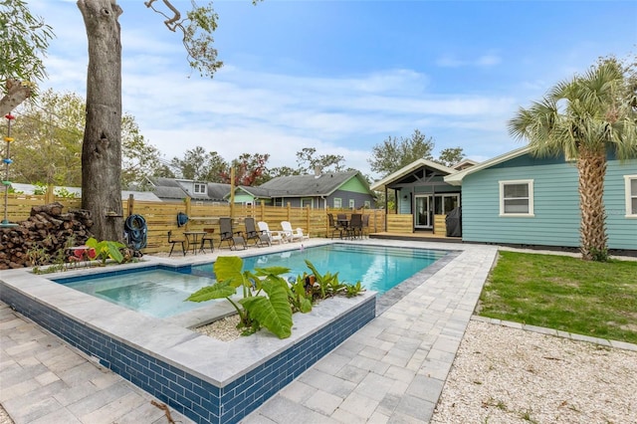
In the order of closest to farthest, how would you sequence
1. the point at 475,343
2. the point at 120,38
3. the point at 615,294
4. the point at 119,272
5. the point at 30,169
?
the point at 475,343 → the point at 615,294 → the point at 119,272 → the point at 120,38 → the point at 30,169

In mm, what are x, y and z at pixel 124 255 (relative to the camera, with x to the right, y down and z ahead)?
(-4022, 900, 6312)

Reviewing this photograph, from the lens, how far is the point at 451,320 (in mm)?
3637

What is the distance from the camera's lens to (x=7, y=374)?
2324mm

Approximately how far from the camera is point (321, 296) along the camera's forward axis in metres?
3.39

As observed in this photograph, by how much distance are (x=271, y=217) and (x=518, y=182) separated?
9285mm

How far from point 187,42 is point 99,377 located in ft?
33.3

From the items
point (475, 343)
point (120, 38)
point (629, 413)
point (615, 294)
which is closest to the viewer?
point (629, 413)

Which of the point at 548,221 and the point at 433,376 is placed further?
the point at 548,221

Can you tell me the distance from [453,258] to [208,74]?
9511mm

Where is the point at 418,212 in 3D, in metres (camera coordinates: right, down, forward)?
(5.42, 0.03, 16.45)

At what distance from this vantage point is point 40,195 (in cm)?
654

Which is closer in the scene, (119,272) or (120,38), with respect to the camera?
(119,272)

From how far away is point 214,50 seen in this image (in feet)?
32.0

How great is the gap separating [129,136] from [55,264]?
18726 mm

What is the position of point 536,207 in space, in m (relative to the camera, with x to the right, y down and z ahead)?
(7.48, -0.15, 10.40)

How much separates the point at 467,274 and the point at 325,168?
33732mm

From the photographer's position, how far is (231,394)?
175 centimetres

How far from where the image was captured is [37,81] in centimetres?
618

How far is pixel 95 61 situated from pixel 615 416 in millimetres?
9579

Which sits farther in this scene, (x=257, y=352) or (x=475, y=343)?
(x=475, y=343)

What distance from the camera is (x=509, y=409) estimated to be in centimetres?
197

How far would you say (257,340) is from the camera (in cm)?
221
